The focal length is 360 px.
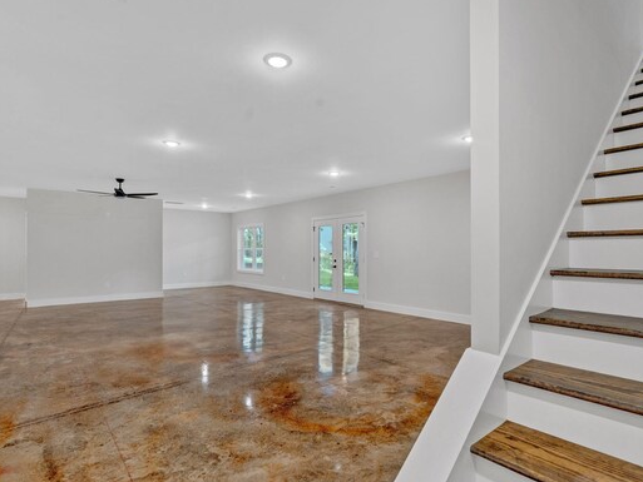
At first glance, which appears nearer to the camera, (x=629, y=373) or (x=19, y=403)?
(x=629, y=373)

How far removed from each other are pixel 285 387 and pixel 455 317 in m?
3.81

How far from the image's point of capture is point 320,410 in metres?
2.78

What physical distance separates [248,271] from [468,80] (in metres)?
9.83

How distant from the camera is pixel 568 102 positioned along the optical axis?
1805 mm

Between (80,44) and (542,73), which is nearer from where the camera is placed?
(542,73)

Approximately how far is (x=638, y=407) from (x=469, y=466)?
514mm

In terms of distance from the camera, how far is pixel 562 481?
937mm

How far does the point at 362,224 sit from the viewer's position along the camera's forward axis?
7.88 metres

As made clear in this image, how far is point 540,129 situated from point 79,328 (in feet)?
22.1

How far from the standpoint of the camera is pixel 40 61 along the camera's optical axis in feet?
8.76

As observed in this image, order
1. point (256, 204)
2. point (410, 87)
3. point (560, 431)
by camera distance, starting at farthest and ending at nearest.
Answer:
point (256, 204)
point (410, 87)
point (560, 431)

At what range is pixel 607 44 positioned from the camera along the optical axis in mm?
2409

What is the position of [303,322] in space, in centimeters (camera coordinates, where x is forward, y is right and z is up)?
(620, -29, -141)

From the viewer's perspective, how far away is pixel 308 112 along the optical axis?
352 centimetres

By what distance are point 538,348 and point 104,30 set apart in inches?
114

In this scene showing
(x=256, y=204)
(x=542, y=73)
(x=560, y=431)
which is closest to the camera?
(x=560, y=431)

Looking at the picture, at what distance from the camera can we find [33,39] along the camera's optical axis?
2385 mm

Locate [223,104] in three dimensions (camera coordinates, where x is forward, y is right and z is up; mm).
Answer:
(3390, -890, 1252)

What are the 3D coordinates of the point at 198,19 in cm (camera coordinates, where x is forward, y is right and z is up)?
(216, -71, 128)

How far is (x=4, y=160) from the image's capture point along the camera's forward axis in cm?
559

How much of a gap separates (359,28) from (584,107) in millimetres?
1376
